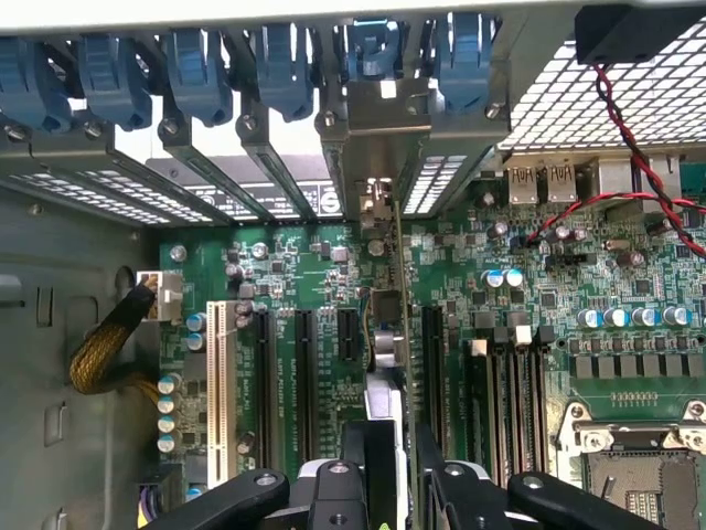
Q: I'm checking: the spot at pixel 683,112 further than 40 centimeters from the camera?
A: no
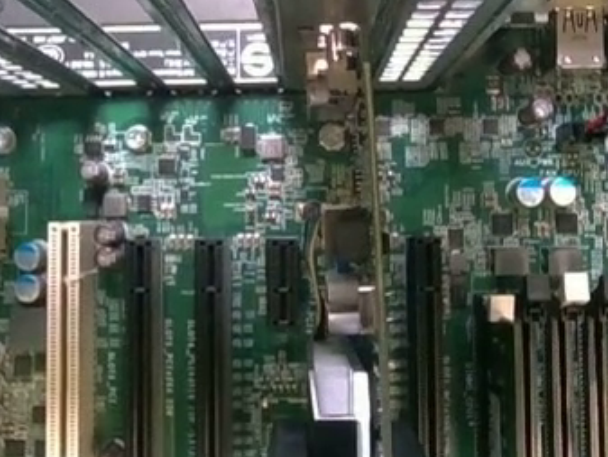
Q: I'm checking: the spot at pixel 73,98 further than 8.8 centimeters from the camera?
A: yes
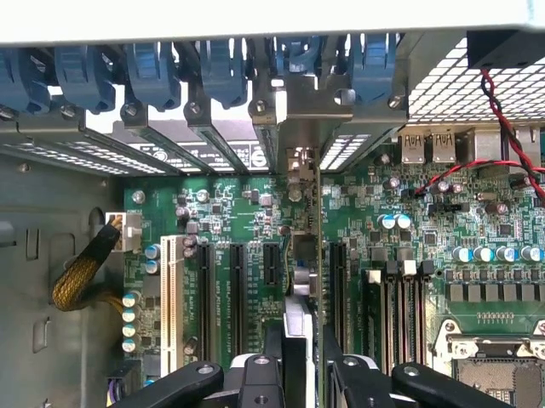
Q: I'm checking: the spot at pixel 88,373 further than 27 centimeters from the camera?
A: no
